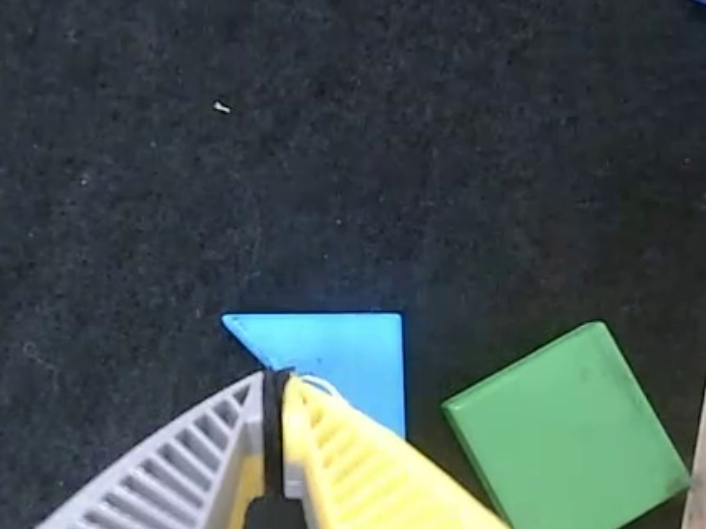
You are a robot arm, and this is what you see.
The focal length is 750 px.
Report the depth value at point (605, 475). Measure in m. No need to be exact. Approx. 0.14 m
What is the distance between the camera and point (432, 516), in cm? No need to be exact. Approx. 10 cm
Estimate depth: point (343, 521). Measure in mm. Approx. 96 mm
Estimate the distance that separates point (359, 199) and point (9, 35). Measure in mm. Approx. 78 mm
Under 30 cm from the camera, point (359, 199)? Yes
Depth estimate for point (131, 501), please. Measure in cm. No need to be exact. Approx. 10 cm
